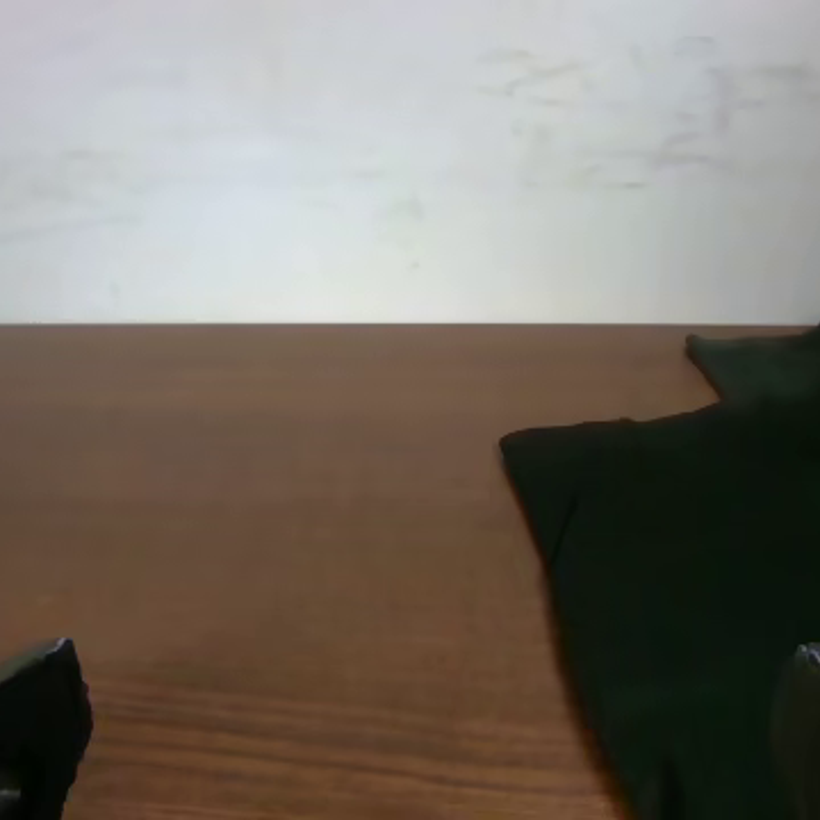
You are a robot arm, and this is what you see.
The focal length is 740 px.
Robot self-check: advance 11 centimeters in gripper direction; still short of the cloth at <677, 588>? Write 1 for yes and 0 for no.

1

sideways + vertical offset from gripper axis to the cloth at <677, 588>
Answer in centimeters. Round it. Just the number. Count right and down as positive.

11, 15

